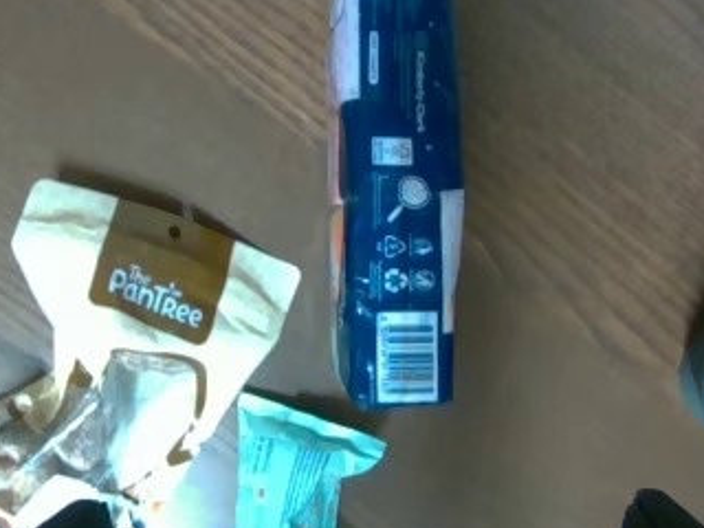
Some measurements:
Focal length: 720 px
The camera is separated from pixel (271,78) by 0.425 meters.
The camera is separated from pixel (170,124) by 0.414 meters.
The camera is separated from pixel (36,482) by 0.359 meters.
